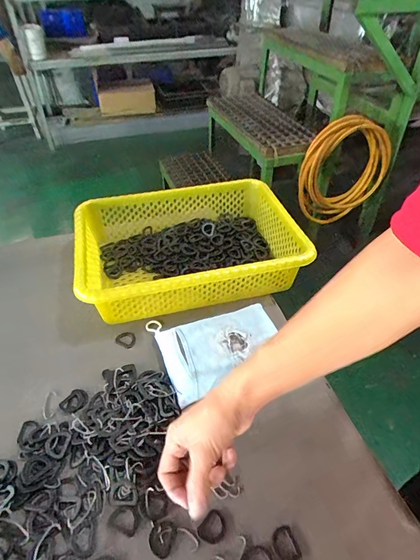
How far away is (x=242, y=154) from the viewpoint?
208.3 centimetres

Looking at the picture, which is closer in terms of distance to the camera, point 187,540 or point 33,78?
point 187,540

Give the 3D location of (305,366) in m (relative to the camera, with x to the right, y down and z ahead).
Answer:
(0.086, 0.078, 0.324)

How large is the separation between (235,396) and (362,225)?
150.1 cm

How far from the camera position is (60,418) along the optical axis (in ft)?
1.433

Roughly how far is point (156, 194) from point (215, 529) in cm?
52.6

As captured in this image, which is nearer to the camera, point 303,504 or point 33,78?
point 303,504

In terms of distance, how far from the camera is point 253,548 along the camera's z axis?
343mm

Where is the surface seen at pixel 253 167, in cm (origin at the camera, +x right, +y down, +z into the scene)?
(25.2, -65.6, 210.1)

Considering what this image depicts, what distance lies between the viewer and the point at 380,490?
37.8 centimetres

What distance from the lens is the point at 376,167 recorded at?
1425 mm

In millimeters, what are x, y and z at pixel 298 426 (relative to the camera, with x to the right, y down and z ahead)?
(103, 170, 419)

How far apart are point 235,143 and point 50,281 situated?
60.72 inches

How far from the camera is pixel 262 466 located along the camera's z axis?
15.44 inches

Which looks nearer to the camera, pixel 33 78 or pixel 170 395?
pixel 170 395

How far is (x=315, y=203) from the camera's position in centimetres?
149.3

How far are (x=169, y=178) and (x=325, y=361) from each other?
1.739 metres

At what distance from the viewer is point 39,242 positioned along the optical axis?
0.728 meters

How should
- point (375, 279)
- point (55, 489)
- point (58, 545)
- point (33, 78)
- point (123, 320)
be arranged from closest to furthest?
point (375, 279) → point (58, 545) → point (55, 489) → point (123, 320) → point (33, 78)

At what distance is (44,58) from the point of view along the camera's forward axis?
2087mm

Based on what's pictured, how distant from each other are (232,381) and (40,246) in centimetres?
56.6

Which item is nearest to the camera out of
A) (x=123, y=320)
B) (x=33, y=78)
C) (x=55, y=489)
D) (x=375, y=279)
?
(x=375, y=279)

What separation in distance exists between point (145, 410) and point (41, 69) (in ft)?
8.048
